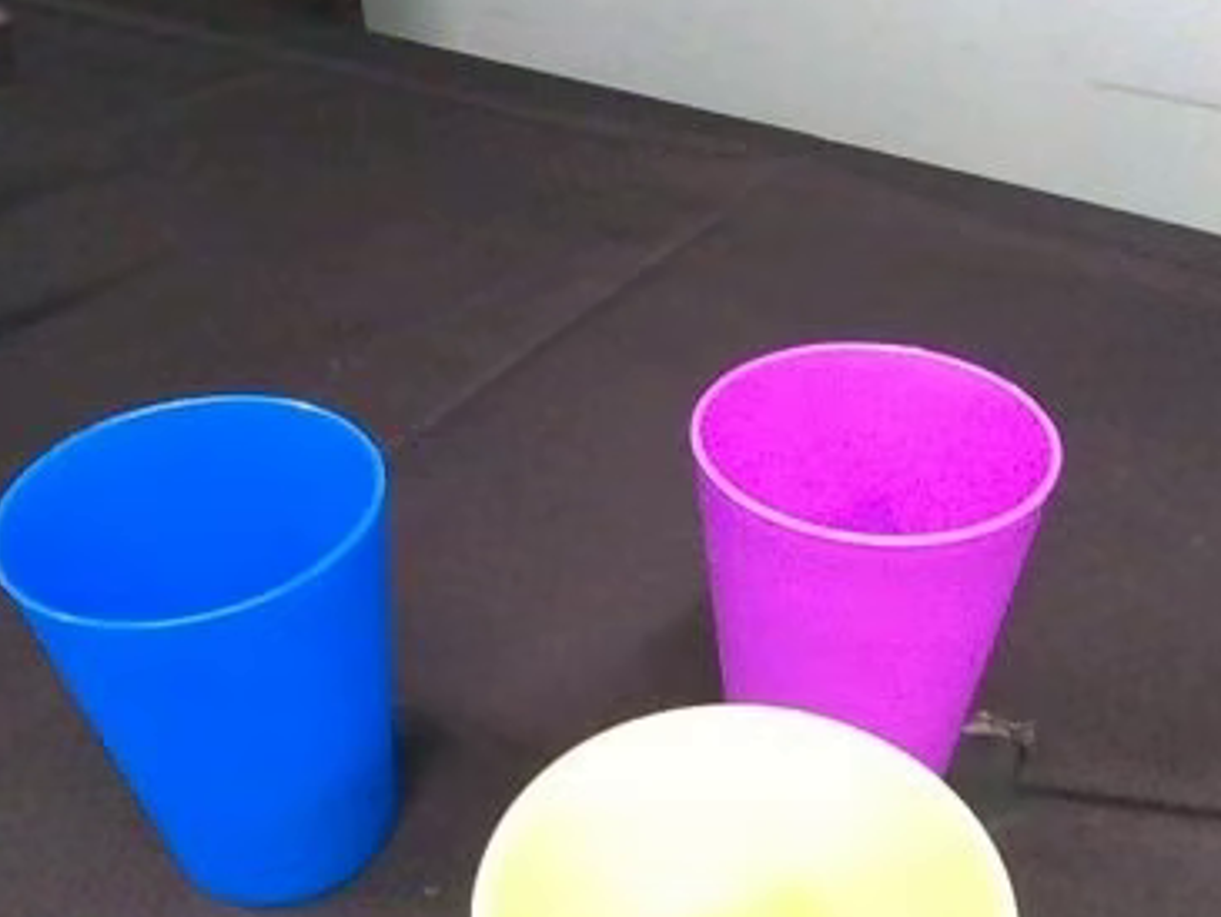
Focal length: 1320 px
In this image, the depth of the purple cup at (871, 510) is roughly 27 cm.
